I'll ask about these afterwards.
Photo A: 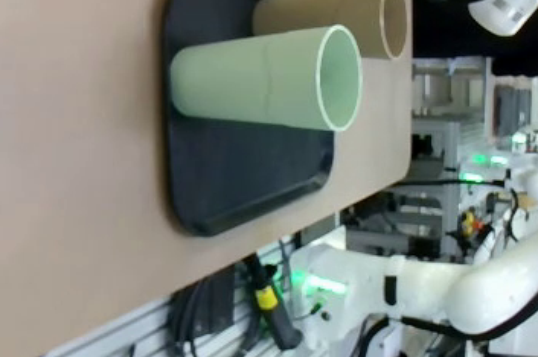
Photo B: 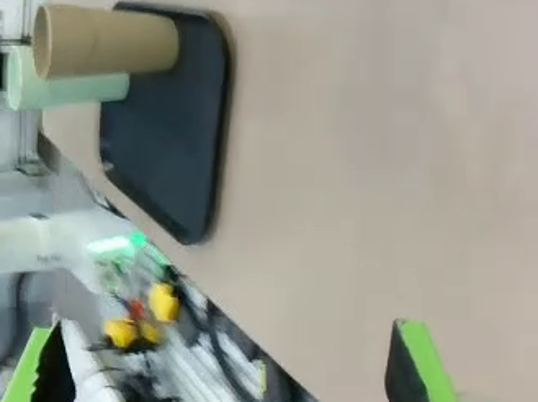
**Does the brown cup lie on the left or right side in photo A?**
right

